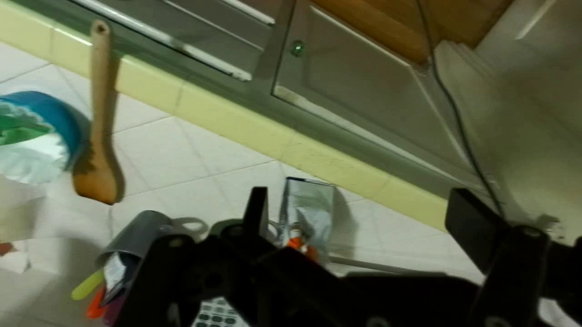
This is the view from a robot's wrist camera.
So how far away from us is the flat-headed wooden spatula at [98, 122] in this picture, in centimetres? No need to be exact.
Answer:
45 centimeters
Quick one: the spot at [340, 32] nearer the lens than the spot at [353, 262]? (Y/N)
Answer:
N
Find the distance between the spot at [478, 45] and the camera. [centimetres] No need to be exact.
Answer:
130 centimeters
